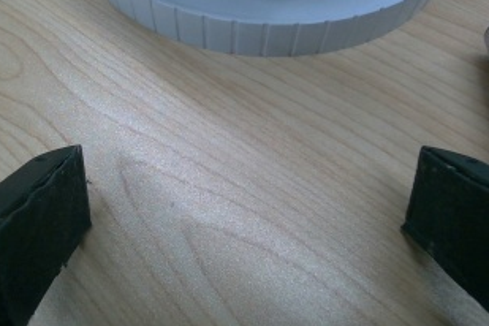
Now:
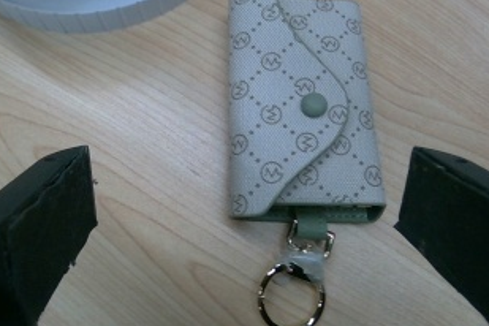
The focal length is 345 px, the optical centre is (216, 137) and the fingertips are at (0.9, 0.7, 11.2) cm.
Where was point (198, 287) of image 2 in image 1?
out of view
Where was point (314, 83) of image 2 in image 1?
out of view
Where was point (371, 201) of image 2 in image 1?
out of view
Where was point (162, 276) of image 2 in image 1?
out of view
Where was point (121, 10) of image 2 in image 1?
[328, 25]
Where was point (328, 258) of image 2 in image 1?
out of view
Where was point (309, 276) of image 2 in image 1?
out of view
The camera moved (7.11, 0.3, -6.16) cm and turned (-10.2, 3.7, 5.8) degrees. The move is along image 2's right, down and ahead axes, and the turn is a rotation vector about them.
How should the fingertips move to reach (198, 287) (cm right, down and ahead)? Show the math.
Match in image 1: out of view, so can't triangulate
Estimated depth ≈ 14.1 cm
Right of the camera = (x − centre x) × depth ÷ focal length = (198 − 216) × 14.1 ÷ 345 = -0.7 cm
Down from the camera = (y − centre y) × depth ÷ focal length = (287 − 137) × 14.1 ÷ 345 = 6.1 cm
Offset = (right, down, depth) − fingertips = (-0.7, 6.1, 14.1) − (0.9, 0.7, 11.2) = (-1.6, 5.4, 2.9) cm
If I closed now, would that point be between the fingertips? no
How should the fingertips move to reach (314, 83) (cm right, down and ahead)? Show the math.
Match in image 1: out of view, so can't triangulate
Estimated depth ≈ 14.2 cm
Right of the camera = (x − centre x) × depth ÷ focal length = (314 − 216) × 14.2 ÷ 345 = 4.0 cm
Down from the camera = (y − centre y) × depth ÷ focal length = (83 − 137) × 14.2 ÷ 345 = -2.2 cm
Offset = (right, down, depth) − fingertips = (4.0, -2.2, 14.2) − (0.9, 0.7, 11.2) = (3.1, -2.9, 3.0) cm
If I closed now, would that point be between the fingertips? no
